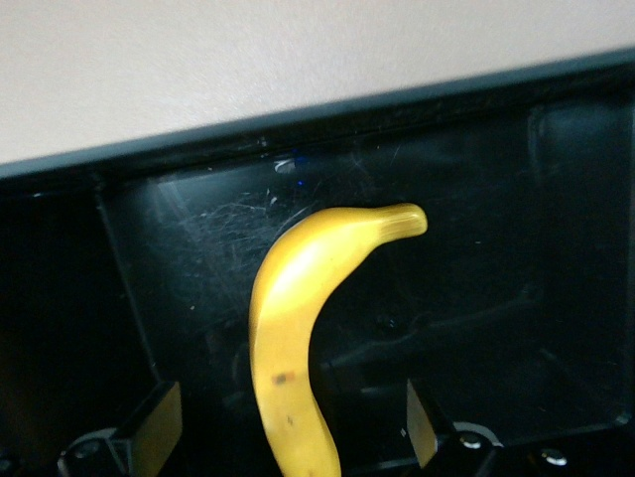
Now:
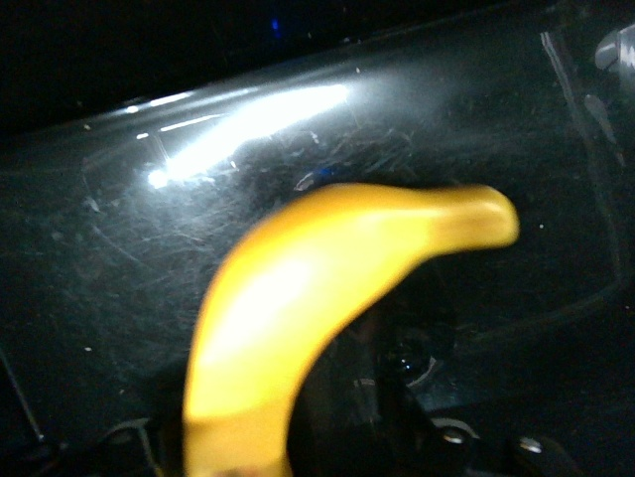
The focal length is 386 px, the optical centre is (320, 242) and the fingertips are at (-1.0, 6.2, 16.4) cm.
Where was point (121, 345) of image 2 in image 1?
[215, 306]
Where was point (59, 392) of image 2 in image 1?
[168, 337]
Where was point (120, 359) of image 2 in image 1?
[213, 315]
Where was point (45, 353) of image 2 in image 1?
[162, 310]
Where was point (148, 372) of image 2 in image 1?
[230, 324]
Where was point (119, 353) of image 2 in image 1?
[213, 311]
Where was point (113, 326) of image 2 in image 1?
[211, 294]
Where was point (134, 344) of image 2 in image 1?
[223, 306]
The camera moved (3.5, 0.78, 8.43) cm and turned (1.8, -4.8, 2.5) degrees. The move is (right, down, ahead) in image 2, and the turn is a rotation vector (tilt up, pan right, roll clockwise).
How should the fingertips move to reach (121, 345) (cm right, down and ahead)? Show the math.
Match in image 1: (215, 306)
Lens distortion: small
With the camera's turn undone = (215, 306) rotated by (-1.8, 4.8, -2.5) degrees = (252, 321)
Shift in x = 252 − 121 = 131 px
Pixels from centre = 252 − 320 = -68 px
Depth = (focal length × move right − pixels from centre × move ahead) ÷ shift = (386 × 3.5 − (-68) × 8.43) ÷ 131 = (1351 − (-573.24)) ÷ 131 = 1924.24 ÷ 131 = 14.7 cm
Right of the camera = (x − centre x) × depth ÷ focal length = (121 − 320) × 14.7 ÷ 386 = -7.6 cm
Down from the camera = (y − centre y) × depth ÷ focal length = (345 − 242) × 14.7 ÷ 386 = 3.9 cm
Offset = (right, down, depth) − fingertips = (-7.6, 3.9, 14.7) − (-1.0, 6.2, 16.4) = (-6.6, -2.3, -1.7) cm
Between the fingers? no
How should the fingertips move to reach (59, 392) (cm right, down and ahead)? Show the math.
Match in image 1: (168, 337)
Lens distortion: small
With the camera's turn undone = (168, 337) rotated by (-1.8, 4.8, -2.5) degrees = (208, 353)
Shift in x = 208 − 59 = 149 px
Pixels from centre = 208 − 320 = -112 px
Depth = (focal length × move right − pixels from centre × move ahead) ÷ shift = (386 × 3.5 − (-112) × 8.43) ÷ 149 = (1351 − (-944.16)) ÷ 149 = 2295.16 ÷ 149 = 15.4 cm
Right of the camera ≈ -10.6 cm
Down from the camera ≈ 6.0 cm
Offset = (right, down, depth) − fingertips = (-10.6, 6.0, 15.4) − (-1.0, 6.2, 16.4) = (-9.6, -0.2, -1.0) cm
Between the fingers? no
